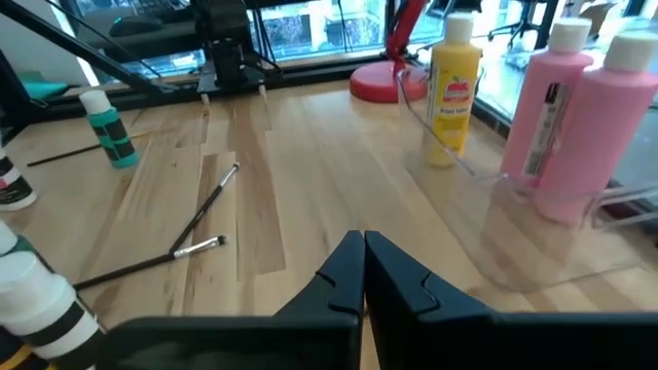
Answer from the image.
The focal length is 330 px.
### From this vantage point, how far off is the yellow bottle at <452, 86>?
13.6 inches

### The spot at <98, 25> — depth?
34.8 inches

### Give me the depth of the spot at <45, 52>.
110.1 inches

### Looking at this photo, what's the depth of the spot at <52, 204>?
15.5 inches

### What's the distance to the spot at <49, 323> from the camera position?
7.7 inches

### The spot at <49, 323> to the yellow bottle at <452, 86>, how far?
14.8 inches

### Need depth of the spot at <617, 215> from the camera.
12.5 inches

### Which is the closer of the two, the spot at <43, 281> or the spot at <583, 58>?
the spot at <43, 281>

